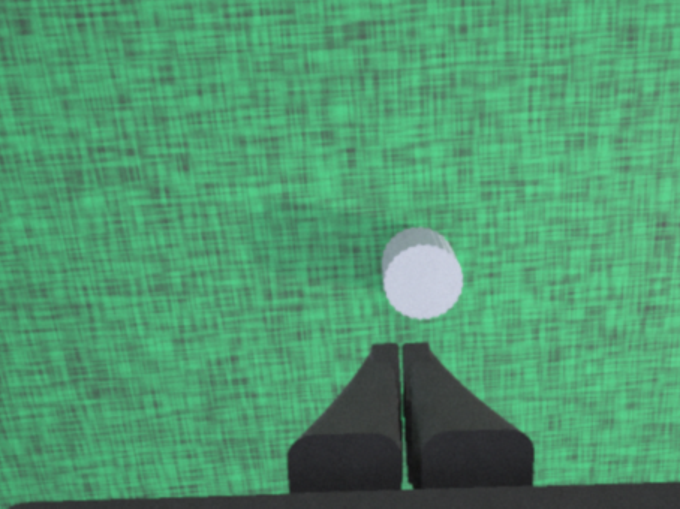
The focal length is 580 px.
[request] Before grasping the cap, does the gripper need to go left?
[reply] no
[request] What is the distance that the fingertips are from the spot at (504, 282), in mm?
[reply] Looks like 179 millimeters.
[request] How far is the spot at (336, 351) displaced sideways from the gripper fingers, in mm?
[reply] Looks like 30 millimeters to the left.
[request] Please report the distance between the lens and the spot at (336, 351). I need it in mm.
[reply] It's roughly 318 millimeters from the lens.
